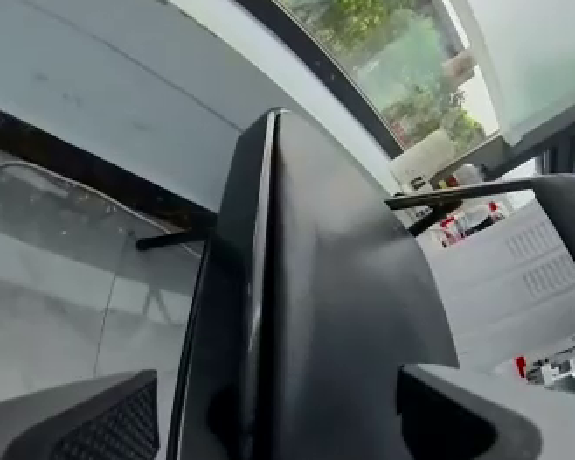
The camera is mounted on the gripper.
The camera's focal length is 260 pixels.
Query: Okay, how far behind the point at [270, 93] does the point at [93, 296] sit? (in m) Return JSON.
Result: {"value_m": 0.056}
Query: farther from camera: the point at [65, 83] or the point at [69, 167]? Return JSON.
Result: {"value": "point at [69, 167]"}
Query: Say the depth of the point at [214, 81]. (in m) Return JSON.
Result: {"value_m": 0.318}
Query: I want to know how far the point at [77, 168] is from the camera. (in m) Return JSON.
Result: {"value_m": 0.376}
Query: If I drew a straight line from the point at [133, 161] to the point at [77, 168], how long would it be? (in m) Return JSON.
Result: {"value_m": 0.109}
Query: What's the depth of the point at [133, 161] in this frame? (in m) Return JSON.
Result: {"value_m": 0.388}
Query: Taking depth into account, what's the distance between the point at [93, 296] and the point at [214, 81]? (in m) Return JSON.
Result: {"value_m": 0.412}
